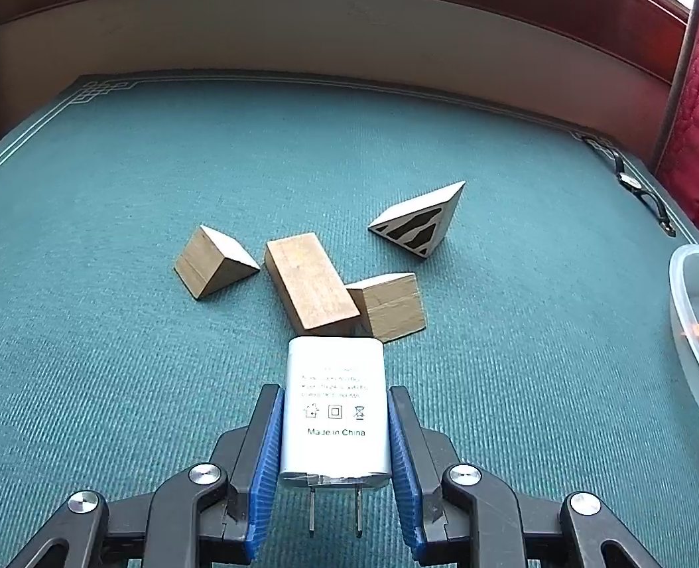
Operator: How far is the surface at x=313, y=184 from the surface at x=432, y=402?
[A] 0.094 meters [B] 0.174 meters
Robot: B
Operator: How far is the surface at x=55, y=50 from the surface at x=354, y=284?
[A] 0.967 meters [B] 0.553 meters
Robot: B
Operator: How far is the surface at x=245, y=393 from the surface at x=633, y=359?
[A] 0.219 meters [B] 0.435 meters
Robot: A
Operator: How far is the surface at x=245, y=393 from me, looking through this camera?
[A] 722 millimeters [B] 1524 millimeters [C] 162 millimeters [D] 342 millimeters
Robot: C
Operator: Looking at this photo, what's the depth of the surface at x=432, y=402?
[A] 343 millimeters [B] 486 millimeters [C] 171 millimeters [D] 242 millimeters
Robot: C
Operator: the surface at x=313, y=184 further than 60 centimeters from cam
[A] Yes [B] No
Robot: B
